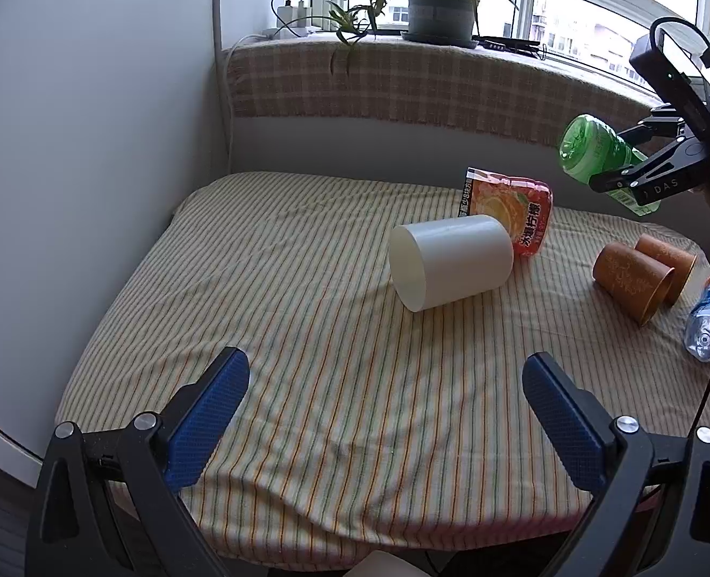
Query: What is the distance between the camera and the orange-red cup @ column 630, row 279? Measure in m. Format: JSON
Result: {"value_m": 0.249}
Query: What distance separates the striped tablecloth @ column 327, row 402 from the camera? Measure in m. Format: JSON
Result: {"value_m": 0.230}
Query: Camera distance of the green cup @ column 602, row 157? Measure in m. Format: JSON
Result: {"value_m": 0.208}
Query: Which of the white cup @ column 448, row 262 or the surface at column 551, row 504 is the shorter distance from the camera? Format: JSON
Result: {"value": "surface at column 551, row 504"}
